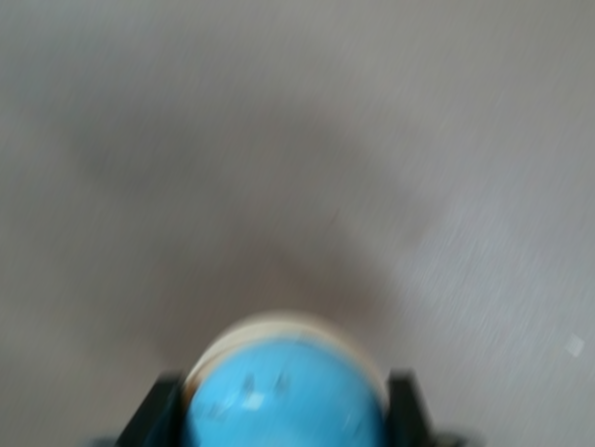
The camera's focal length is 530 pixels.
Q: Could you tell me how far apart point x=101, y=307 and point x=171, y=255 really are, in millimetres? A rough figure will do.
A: 35 millimeters.
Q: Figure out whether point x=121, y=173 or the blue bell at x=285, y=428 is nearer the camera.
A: The blue bell at x=285, y=428.
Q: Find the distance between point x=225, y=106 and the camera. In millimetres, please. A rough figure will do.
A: 202 millimeters.
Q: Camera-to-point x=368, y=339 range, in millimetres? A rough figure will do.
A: 205 millimeters.
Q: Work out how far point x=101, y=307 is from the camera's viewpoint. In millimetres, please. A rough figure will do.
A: 211 millimeters.
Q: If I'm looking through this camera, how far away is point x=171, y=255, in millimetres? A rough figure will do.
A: 208 millimeters.
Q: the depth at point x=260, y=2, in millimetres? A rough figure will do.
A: 198 millimeters.
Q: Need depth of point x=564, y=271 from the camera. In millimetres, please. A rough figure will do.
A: 198 millimeters.
